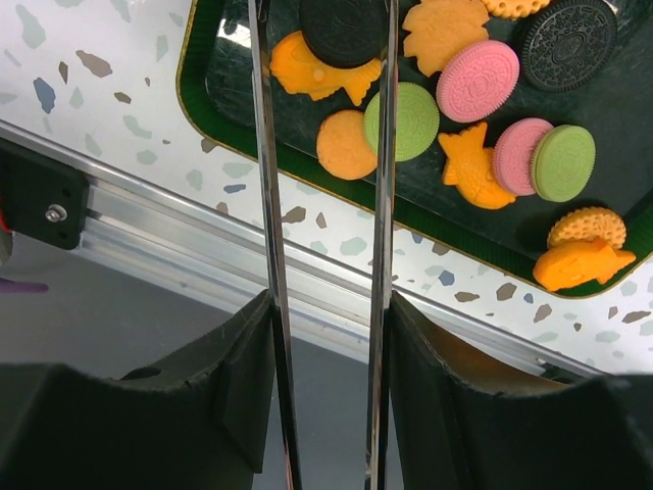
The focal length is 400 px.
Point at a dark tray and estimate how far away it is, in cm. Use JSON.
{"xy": [613, 106], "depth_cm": 23.0}
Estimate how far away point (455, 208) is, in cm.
27.5
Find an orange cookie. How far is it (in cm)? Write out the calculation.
Pixel: (345, 155)
Edges: (333, 114), (354, 179)
Size in the image = sqrt((354 - 333)^2 + (179 - 114)^2) = 68 px
Physical size: about 4.2 cm
Depth = focal length * physical size / size in the image = 400 * 4.2 / 68 = 24.7 cm
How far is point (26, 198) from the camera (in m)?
0.28
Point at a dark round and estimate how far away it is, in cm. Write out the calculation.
Pixel: (569, 40)
Edges: (522, 45), (614, 45)
Size in the image = 614 - 522 = 92 px
Physical size: about 4.6 cm
Depth = focal length * physical size / size in the image = 400 * 4.6 / 92 = 20.0 cm
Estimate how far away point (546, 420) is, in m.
0.04
